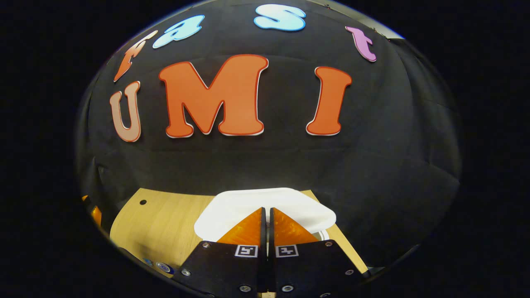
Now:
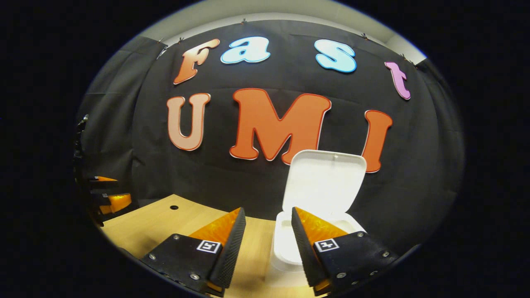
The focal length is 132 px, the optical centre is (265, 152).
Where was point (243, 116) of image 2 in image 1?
[170, 93]
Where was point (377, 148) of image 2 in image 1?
[333, 108]
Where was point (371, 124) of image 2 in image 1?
[323, 81]
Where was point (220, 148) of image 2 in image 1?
[160, 132]
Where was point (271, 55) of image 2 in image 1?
[202, 28]
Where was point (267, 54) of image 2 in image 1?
[198, 27]
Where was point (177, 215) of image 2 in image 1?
[148, 209]
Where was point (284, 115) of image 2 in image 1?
[212, 82]
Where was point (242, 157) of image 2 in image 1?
[179, 136]
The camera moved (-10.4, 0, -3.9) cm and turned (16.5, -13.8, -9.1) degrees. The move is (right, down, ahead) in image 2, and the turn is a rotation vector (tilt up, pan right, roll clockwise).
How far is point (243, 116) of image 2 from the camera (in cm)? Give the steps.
Match in image 1: (170, 93)
Lens distortion: too large to triangulate
Depth ≈ 46.2 cm
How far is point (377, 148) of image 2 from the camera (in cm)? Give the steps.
Match in image 1: (333, 108)
Lens distortion: too large to triangulate
Depth ≈ 41.7 cm
